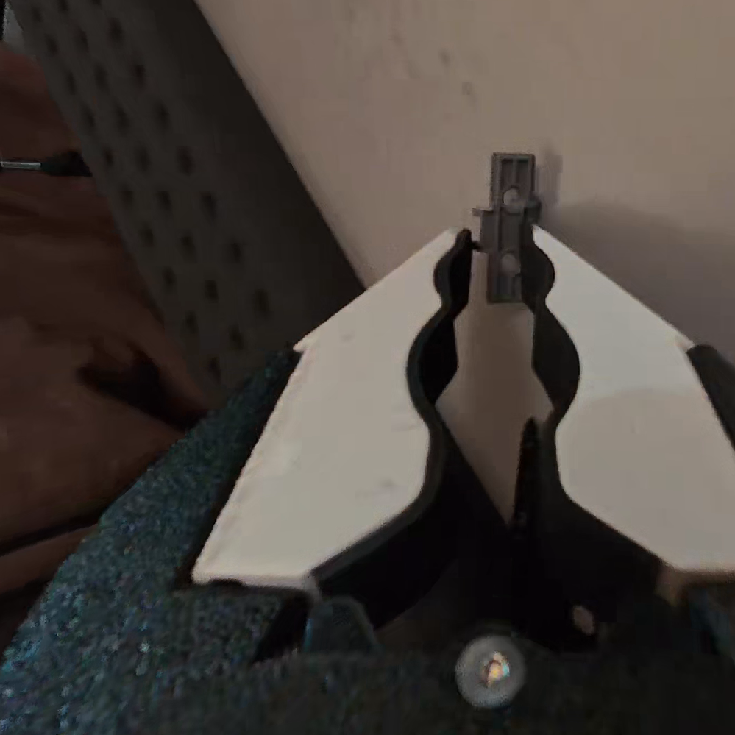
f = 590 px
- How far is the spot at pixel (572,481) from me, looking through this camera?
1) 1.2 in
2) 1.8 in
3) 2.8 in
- 3
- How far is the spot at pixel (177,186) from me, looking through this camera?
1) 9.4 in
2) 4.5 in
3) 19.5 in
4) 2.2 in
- 1
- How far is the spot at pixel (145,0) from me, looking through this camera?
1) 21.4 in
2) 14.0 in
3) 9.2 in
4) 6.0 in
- 3
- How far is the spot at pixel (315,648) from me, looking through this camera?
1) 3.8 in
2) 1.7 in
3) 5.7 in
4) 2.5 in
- 4
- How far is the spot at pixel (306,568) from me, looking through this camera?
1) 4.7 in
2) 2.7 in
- 2
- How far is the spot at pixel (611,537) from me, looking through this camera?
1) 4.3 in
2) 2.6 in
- 2
